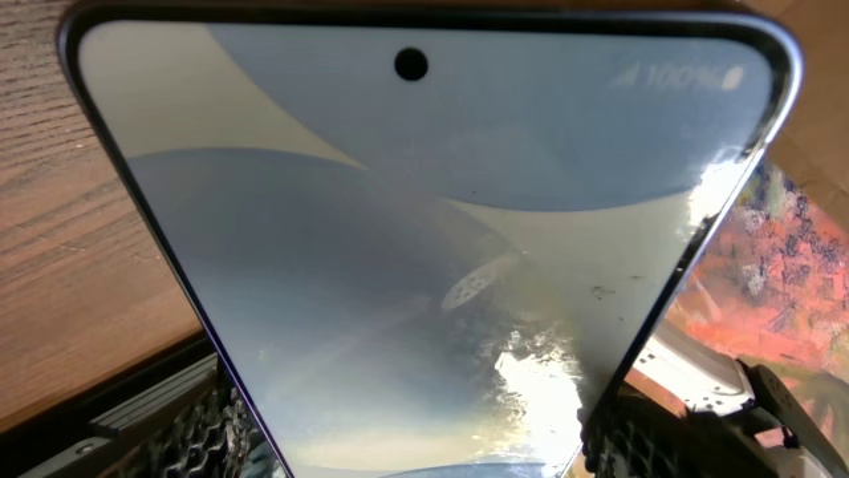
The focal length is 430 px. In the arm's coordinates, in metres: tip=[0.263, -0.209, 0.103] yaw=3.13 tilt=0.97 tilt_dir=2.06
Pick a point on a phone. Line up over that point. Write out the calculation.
Phone: pixel (434, 183)
Spot straight below the gripper: (420, 392)
Gap right in the picture ≈ 0.018 m
Gap up in the picture ≈ 0.047 m
Picture right, in the arm's axes = (cos(yaw), sin(yaw)) = (cos(3.13), sin(3.13)) = (-1.000, 0.012)
Picture up, in the arm's axes = (-sin(yaw), cos(yaw)) = (-0.012, -1.000)
Move = gap right * picture right + gap up * picture up = 0.018 * (-1.000, 0.012) + 0.047 * (-0.012, -1.000) = (-0.019, -0.047) m
Goal = tip + move = (0.263, -0.209) + (-0.019, -0.047) = (0.244, -0.256) m
Distance to move = sqrt((-0.019)^2 + (-0.047)^2) = 0.051 m
Lined up already (within 0.02 m)? 0.051 >= 0.02, so no
